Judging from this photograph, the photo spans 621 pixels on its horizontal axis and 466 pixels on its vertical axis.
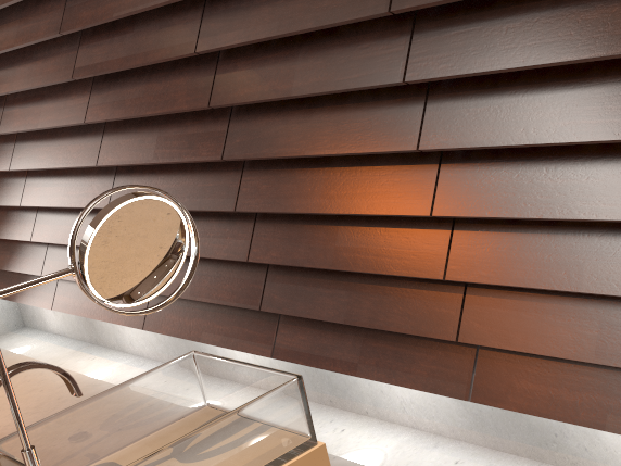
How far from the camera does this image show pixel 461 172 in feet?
8.58

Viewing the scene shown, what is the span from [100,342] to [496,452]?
9.13ft

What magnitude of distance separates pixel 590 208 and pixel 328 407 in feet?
5.61

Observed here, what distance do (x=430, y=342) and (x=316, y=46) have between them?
98cm

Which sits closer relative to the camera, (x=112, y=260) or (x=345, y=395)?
(x=112, y=260)

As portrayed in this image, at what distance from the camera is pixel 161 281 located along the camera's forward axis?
4.66ft

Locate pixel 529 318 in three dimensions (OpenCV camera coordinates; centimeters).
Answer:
(59, 23, 257)

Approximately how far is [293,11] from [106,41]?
1.26 m

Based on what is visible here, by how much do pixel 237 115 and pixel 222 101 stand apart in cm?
11

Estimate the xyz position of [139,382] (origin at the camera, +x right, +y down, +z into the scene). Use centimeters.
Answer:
(-31, 27, 177)

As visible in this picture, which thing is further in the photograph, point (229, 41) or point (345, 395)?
point (345, 395)

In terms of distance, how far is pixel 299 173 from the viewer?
3.20 m

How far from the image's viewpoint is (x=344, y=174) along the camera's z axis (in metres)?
3.01

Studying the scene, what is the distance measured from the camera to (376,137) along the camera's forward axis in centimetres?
278

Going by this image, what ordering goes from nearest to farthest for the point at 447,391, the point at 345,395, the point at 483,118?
the point at 483,118 < the point at 447,391 < the point at 345,395

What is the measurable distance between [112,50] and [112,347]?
185 cm

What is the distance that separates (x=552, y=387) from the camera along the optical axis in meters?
2.58

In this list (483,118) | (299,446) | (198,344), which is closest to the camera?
(299,446)

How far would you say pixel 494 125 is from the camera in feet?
7.97

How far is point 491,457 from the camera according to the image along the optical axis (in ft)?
9.85

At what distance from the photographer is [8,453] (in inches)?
60.9

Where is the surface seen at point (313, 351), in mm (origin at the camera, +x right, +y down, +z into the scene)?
(10, 416, 3393)

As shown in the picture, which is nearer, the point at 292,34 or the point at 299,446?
the point at 299,446
